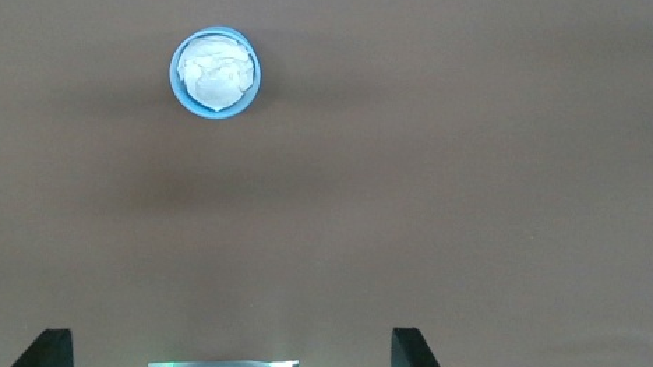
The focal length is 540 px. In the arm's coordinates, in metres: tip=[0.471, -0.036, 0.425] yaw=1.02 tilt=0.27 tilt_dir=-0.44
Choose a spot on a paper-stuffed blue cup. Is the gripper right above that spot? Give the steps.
Paper-stuffed blue cup: pixel (215, 67)
Going straight down, the gripper lands at: (244, 67)
Error right in the picture: about -0.027 m
Error up in the picture: about 0.001 m
Picture right, in the arm's axes = (cos(yaw), sin(yaw)) = (cos(1.02), sin(1.02)) = (0.523, 0.852)
Picture up, in the arm's axes = (-sin(yaw), cos(yaw)) = (-0.852, 0.523)
Move = error right * picture right + error up * picture up = -0.027 * (0.523, 0.852) + 0.001 * (-0.852, 0.523) = (-0.015, -0.022) m
Goal = tip + move = (0.471, -0.036) + (-0.015, -0.022) = (0.456, -0.058) m
Length of the move = sqrt((-0.015)^2 + (-0.022)^2) = 0.027 m
Lined up (within 0.02 m)? 0.027 >= 0.02, so no
